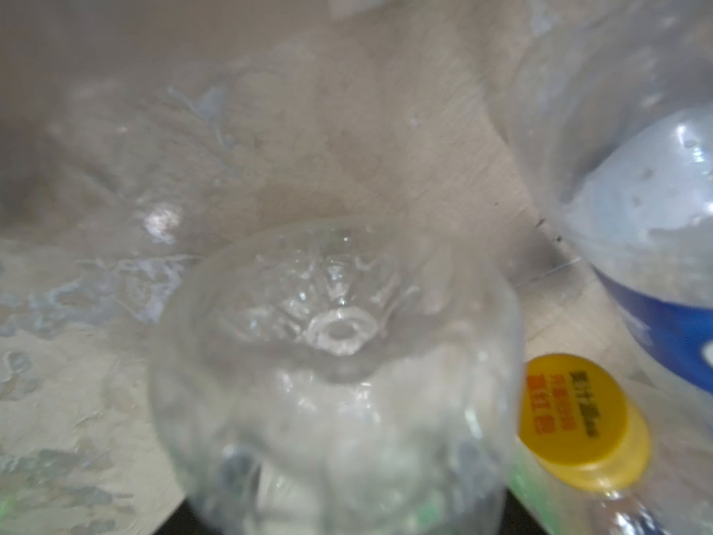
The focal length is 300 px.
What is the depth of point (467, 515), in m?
0.06
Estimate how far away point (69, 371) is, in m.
0.09
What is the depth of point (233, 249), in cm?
8.5
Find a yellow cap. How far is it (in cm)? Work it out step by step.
Location: (583, 428)
Opposite edges: (537, 458), (621, 389)
Span in pixels = √((621 − 537)² + (458 − 389)²) = 109 px
Real span ≈ 2.9 cm
Depth = focal length × real span ÷ span in pixels = 300 × 2.9 ÷ 109 = 8.0 cm
